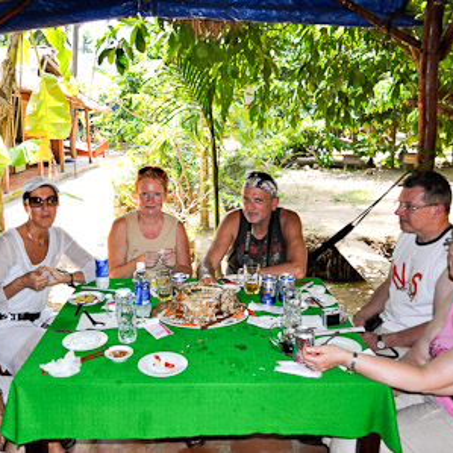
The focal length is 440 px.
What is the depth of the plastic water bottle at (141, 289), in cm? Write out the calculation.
Edge pixels: (139, 261), (144, 317)
True span ≈ 34.7 cm
Apparent span = sqrt((144 - 139)^2 + (317 - 261)^2) = 56 px
Depth = focal length * true span / apparent span = 440 * 34.7 / 56 = 272.6 cm
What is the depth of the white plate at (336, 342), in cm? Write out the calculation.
Edge pixels: (315, 340), (362, 347)
True span ≈ 23.5 cm
Apparent span = sqrt((362 - 315)^2 + (347 - 340)^2) = 48 px
Depth = focal length * true span / apparent span = 440 * 23.5 / 48 = 215.4 cm
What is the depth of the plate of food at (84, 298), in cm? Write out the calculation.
Edge pixels: (68, 298), (105, 298)
True span ≈ 23.5 cm
Apparent span = 105 - 68 = 37 px
Depth = focal length * true span / apparent span = 440 * 23.5 / 37 = 279.5 cm
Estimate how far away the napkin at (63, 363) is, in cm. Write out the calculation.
Edge pixels: (44, 373), (79, 356)
True span ≈ 16.5 cm
Apparent span = sqrt((79 - 44)^2 + (373 - 356)^2) = 39 px
Depth = focal length * true span / apparent span = 440 * 16.5 / 39 = 186.2 cm
